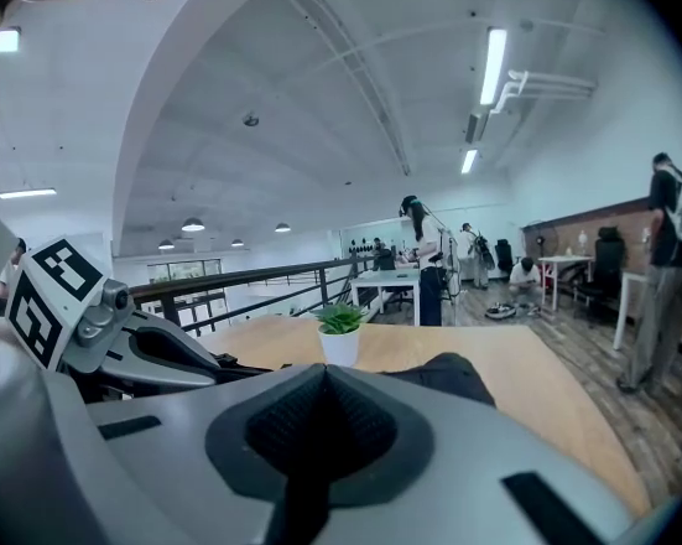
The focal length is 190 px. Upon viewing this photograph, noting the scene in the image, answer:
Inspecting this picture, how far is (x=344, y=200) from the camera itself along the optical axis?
240.22 inches

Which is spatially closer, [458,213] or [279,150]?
[279,150]

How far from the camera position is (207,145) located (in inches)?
110.12

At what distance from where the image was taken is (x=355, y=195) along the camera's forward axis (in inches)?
237.24

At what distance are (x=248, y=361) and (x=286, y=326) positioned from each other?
309 mm

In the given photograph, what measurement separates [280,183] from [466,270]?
5940mm

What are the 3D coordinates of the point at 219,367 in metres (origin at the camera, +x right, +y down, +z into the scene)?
(-0.115, 0.091, 0.145)

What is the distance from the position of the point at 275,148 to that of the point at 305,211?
2.735 m

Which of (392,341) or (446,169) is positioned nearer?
(392,341)

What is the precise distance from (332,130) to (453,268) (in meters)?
3.466

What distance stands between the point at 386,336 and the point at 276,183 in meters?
5.698

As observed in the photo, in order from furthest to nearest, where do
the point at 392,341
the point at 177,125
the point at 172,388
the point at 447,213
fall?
the point at 447,213
the point at 177,125
the point at 392,341
the point at 172,388

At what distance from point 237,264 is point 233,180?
2.834m

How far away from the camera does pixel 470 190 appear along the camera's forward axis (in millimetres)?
4497

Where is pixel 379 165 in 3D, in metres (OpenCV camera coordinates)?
(1.121, -3.029, 4.877)

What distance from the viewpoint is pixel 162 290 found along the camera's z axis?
631 mm

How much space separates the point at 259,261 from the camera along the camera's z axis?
5.970 metres

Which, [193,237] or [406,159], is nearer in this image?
[406,159]

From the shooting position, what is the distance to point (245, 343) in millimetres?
613

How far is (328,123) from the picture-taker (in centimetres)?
305.1

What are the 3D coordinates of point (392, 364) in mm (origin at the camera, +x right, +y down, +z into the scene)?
(128, 221, 419)

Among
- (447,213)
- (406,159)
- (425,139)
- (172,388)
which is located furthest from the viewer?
(447,213)

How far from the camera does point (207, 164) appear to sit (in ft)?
10.895
